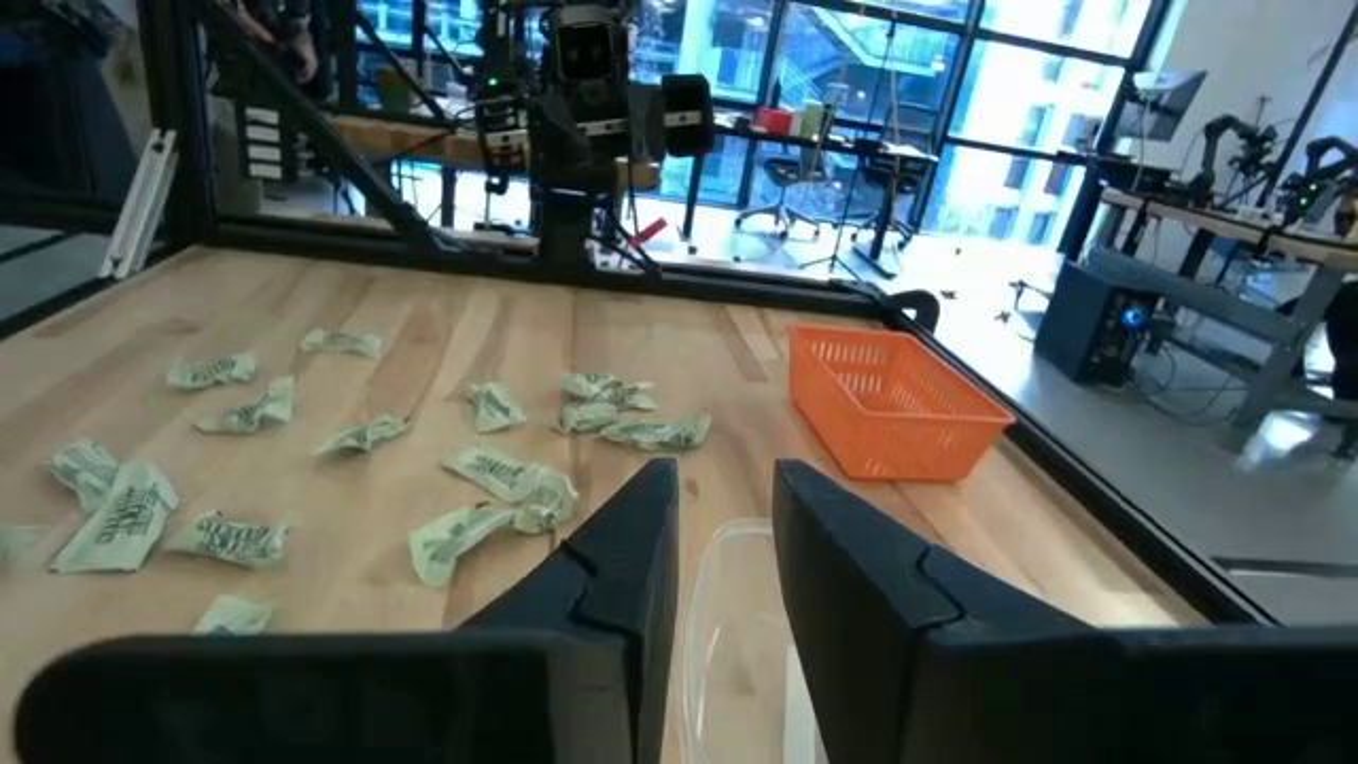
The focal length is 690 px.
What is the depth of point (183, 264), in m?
0.63
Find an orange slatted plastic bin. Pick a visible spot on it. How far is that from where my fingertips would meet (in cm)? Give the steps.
Where the fingertips would meet: at (744, 496), depth: about 10.9 cm
Orange slatted plastic bin: at (907, 425), depth: about 43.2 cm
Ahead = object depth - fingertip depth = 43.2 - 10.9 = 32.3 cm
Right of the fingertips: about 13.3 cm
Down from the fingertips: about 1.1 cm
Distance = sqrt(ahead^2 + right^2 + down^2) = sqrt(32.3^2 + 13.3^2 + 1.1^2) = 34.9 cm
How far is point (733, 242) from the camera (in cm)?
384.7
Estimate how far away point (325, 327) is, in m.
0.55
